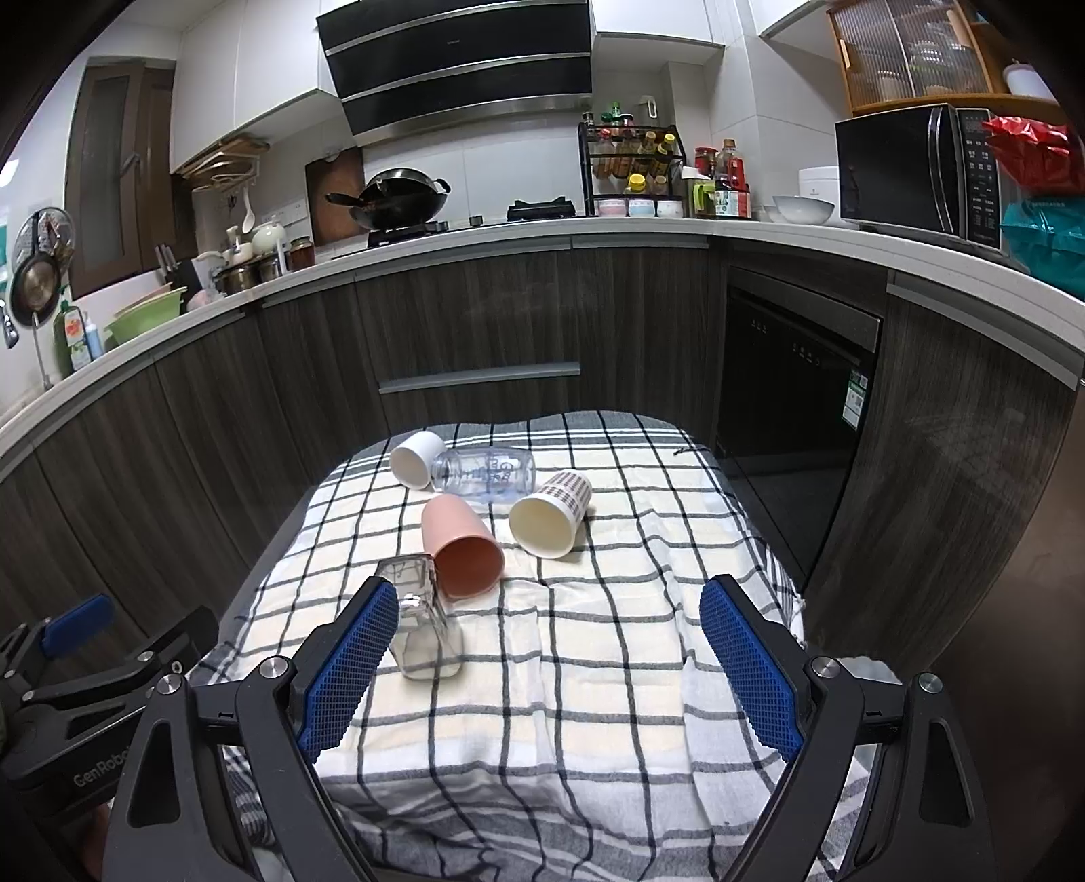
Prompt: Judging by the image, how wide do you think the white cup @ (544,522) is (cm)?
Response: 6.5

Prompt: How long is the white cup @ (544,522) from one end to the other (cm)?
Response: 9.7

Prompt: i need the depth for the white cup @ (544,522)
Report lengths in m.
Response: 0.429

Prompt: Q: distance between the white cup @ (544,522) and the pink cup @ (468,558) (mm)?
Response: 86

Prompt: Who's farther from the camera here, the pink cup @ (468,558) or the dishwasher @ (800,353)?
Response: dishwasher

